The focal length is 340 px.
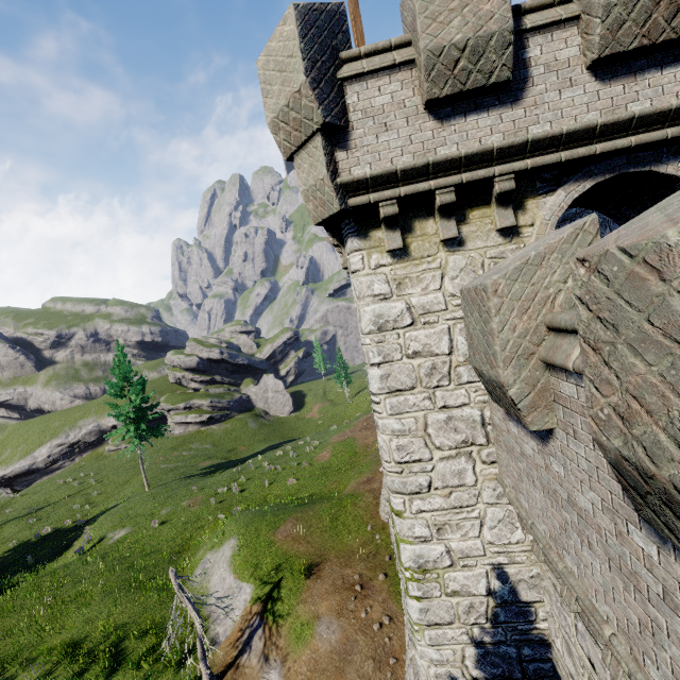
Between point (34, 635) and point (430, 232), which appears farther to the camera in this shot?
point (34, 635)

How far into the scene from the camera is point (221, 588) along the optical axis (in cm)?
1605

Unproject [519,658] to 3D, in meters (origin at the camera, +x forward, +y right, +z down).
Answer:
(6.88, 3.62, 6.44)

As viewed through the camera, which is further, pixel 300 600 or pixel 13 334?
pixel 13 334

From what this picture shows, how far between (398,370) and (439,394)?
35.8 inches

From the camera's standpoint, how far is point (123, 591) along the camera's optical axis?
59.9ft

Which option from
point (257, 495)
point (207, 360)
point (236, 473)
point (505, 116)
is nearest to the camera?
point (505, 116)

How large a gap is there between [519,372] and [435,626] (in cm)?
639

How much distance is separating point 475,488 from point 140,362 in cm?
8779

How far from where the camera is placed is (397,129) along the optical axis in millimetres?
5832

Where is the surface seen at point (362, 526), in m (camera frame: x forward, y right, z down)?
(17.30, 1.16, 9.49)

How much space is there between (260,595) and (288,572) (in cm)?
136

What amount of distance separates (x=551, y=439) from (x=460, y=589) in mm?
4821

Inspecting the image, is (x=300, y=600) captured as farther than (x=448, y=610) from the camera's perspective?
Yes

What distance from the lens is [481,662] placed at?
698 centimetres

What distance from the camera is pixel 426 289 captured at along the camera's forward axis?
6.46 m

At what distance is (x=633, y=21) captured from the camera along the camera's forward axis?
4.97m

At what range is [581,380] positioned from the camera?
10.5ft

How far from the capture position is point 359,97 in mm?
5859

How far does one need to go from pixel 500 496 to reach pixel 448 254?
189 inches

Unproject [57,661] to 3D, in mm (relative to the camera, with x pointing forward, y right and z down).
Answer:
(14664, -12167, 13862)

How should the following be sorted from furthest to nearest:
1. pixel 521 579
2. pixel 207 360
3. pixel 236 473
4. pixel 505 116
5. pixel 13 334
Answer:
pixel 13 334
pixel 207 360
pixel 236 473
pixel 521 579
pixel 505 116

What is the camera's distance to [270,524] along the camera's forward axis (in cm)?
1852
